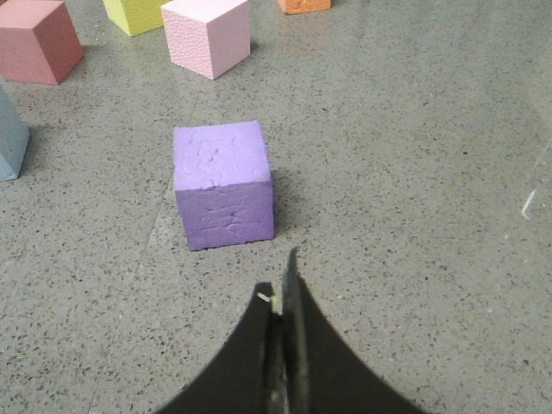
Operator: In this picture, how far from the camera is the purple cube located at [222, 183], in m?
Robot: 0.252 m.
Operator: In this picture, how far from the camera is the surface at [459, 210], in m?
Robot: 0.309 m.
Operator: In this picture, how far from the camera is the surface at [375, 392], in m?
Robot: 0.065 m.
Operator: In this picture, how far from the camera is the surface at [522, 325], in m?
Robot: 0.250 m.
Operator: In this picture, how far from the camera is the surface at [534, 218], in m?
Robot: 0.304 m.
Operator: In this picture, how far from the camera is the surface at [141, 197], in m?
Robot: 0.326 m.
